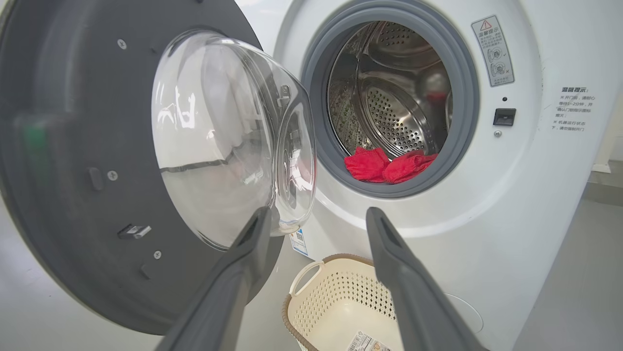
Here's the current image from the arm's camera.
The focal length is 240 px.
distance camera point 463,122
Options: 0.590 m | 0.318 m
0.318 m
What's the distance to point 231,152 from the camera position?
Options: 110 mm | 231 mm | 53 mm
231 mm
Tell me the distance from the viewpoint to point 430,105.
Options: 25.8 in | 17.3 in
25.8 in
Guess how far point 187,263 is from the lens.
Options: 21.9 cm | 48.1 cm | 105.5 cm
21.9 cm
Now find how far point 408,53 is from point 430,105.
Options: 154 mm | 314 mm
154 mm
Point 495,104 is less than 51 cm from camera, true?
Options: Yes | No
Yes
